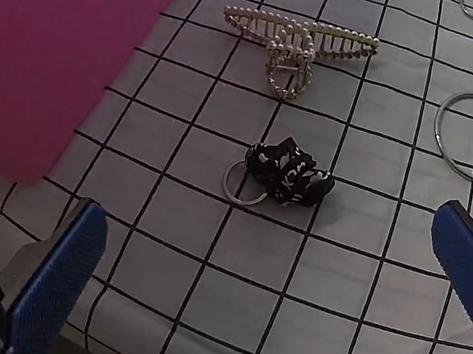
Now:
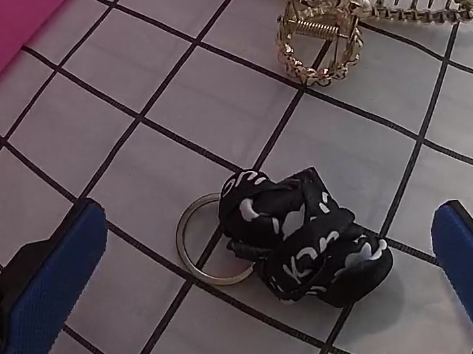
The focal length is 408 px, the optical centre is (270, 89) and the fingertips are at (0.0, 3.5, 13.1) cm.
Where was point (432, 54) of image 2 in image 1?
[354, 76]
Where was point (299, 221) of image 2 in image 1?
[286, 159]
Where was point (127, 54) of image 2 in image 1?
[176, 88]
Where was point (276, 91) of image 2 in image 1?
[267, 104]
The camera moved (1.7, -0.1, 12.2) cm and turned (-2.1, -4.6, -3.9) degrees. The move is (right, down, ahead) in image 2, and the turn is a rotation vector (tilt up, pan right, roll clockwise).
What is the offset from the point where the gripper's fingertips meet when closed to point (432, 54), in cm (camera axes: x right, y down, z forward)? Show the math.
Same point in image 1: (354, 76)
Lens distortion: too large to triangulate
Estimated depth ≈ 15.7 cm
Right of the camera ≈ 6.6 cm
Down from the camera ≈ -1.5 cm
From the fingertips = (right, down, depth) - fingertips = (6.6, -1.5, 15.7) - (0.0, 3.5, 13.1) = (6.6, -5.0, 2.6) cm
Would the fingertips close on that exact spot? no
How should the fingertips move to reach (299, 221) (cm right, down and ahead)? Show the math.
Same point in image 1: (286, 159)
Lens distortion: small
With the camera's turn undone = (286, 159) rotated by (2.1, 4.6, 3.9) degrees = (314, 146)
Parallax in y = 146 - 221 = -75 px
Pixels from centre = 146 - 89 = 57 px
Depth = (focal length × move down - pixels from centre × move ahead) / parallax = (408 × (-0.1) - 57 × 12.2) / (-75) = (-40.8 - 695.4) / (-75) = -736.2 / (-75) = 9.8 cm
Right of the camera = (x - centre x) × depth / focal length = (299 - 270) × 9.8 / 408 = 0.7 cm
Down from the camera = (y - centre y) × depth / focal length = (221 - 89) × 9.8 / 408 = 3.2 cm
From the fingertips = (right, down, depth) - fingertips = (0.7, 3.2, 9.8) - (0.0, 3.5, 13.1) = (0.7, -0.3, -3.3) cm
Would the fingertips close on that exact spot? maybe
